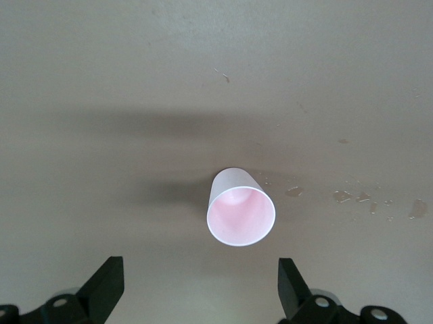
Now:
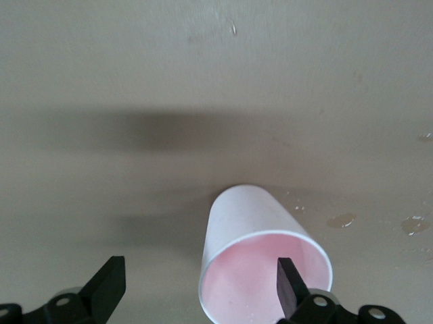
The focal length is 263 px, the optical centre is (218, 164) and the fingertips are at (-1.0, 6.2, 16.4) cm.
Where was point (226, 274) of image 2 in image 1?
[221, 216]
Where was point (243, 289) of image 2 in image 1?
[231, 225]
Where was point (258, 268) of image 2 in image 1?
[240, 216]
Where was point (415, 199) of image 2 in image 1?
[341, 179]
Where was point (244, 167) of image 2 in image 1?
[232, 156]
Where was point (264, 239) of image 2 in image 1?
[245, 201]
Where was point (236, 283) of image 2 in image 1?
[227, 222]
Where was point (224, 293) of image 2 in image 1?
[220, 225]
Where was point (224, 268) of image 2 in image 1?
[219, 212]
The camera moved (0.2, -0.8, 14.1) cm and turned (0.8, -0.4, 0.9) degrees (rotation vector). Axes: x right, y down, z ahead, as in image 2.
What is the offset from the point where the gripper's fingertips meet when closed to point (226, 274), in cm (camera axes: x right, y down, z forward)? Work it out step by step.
In image 1: (221, 216)
Lens distortion: small
With the camera's turn undone = (221, 216) rotated by (-0.8, 0.4, -0.9) degrees = (224, 220)
Parallax in y = 220 - 274 = -54 px
Pixels from centre = 220 - 164 = 56 px
Depth = (focal length * move down - pixels from centre * move ahead) / parallax = (263 * (-0.8) - 56 * 14.1) / (-54) = (-210.4 - 789.6) / (-54) = -1000 / (-54) = 18.5 cm
Right of the camera = (x - centre x) * depth / focal length = (226 - 218) * 18.5 / 263 = 0.6 cm
Down from the camera = (y - centre y) * depth / focal length = (274 - 164) * 18.5 / 263 = 7.7 cm
Offset = (right, down, depth) - fingertips = (0.6, 7.7, 18.5) - (-1.0, 6.2, 16.4) = (1.6, 1.5, 2.1) cm
Would closing now pinch that exact spot? no
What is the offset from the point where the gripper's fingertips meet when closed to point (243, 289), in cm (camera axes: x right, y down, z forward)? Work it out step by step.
In image 1: (231, 225)
Lens distortion: small
With the camera's turn undone = (231, 225) rotated by (-0.8, 0.4, -0.9) degrees = (234, 229)
Parallax in y = 229 - 289 = -60 px
Pixels from centre = 229 - 164 = 65 px
Depth = (focal length * move down - pixels from centre * move ahead) / parallax = (263 * (-0.8) - 65 * 14.1) / (-60) = (-210.4 - 916.5) / (-60) = -1126.9 / (-60) = 18.8 cm
Right of the camera = (x - centre x) * depth / focal length = (243 - 218) * 18.8 / 263 = 1.8 cm
Down from the camera = (y - centre y) * depth / focal length = (289 - 164) * 18.8 / 263 = 8.9 cm
Offset = (right, down, depth) - fingertips = (1.8, 8.9, 18.8) - (-1.0, 6.2, 16.4) = (2.8, 2.7, 2.4) cm
Would closing now pinch that exact spot? no
